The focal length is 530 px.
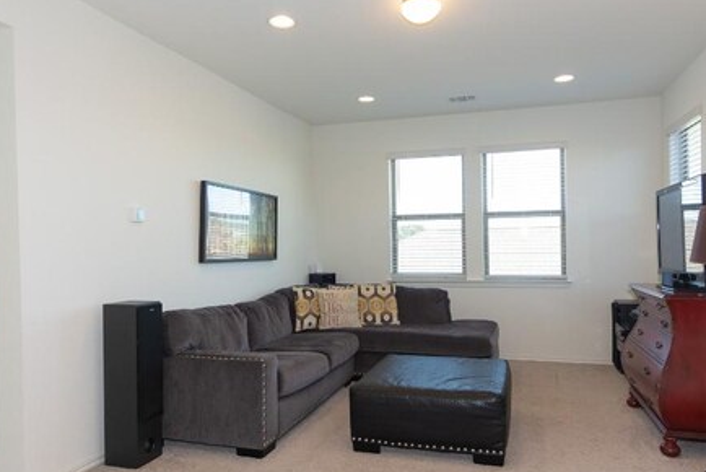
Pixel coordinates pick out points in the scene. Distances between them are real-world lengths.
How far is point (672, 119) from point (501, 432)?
3.49 metres

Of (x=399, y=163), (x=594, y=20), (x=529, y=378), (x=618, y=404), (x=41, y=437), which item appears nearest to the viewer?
(x=41, y=437)

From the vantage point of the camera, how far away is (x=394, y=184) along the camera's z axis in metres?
6.18

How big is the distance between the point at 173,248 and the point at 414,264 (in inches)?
117

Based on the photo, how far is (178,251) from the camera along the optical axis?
4.00 m

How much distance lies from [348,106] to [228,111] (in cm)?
136

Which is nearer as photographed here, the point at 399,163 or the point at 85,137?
the point at 85,137

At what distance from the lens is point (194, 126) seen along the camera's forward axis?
422 centimetres

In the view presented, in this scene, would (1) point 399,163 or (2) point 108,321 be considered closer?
(2) point 108,321

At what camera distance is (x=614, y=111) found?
5.33 m

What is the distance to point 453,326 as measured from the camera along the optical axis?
199 inches

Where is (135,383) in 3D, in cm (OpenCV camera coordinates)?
(-124, 84, 310)

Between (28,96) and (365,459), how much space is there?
2.68m

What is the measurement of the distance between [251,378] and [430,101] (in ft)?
11.0

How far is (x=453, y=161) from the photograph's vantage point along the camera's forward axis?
234 inches

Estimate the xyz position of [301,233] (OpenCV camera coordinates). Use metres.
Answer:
(-0.58, -0.03, 6.13)

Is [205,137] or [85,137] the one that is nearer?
[85,137]

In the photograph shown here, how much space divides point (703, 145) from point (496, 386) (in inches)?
99.4

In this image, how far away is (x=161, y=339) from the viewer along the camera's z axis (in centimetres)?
331

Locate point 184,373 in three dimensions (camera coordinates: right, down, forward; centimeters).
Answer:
(-102, 84, 328)

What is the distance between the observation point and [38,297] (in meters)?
2.82

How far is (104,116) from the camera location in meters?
3.31

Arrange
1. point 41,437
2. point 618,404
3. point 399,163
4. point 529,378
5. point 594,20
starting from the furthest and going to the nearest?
1. point 399,163
2. point 529,378
3. point 618,404
4. point 594,20
5. point 41,437
